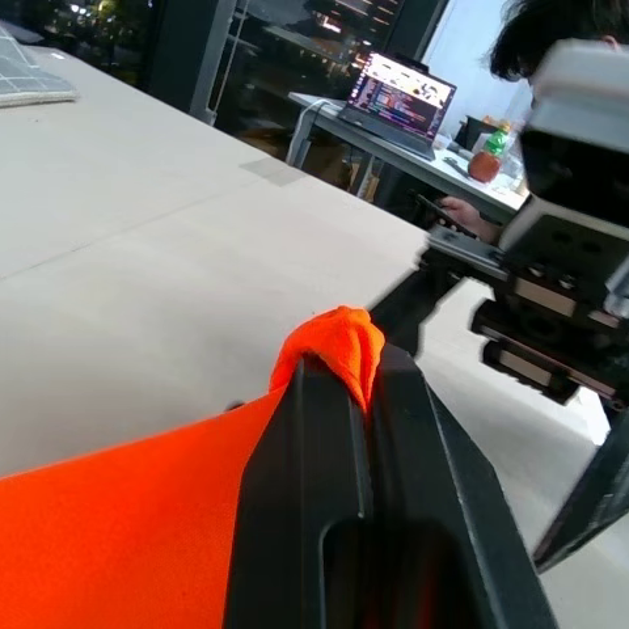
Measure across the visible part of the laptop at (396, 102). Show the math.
Real size ~ 28.8 cm
Edges: (356, 84), (440, 122)
Apparent size = sqrt((440 - 356)**2 + (122 - 84)**2) = 92 px
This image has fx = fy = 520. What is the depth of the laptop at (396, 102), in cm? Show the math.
Depth = focal length * real size / apparent size = 520 * 28.8 / 92 = 162.8 cm
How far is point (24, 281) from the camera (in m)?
0.286
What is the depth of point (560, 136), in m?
0.133
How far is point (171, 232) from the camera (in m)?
0.395
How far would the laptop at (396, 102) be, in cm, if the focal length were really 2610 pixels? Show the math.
Depth = focal length * real size / apparent size = 2610 * 28.8 / 92 = 817.0 cm
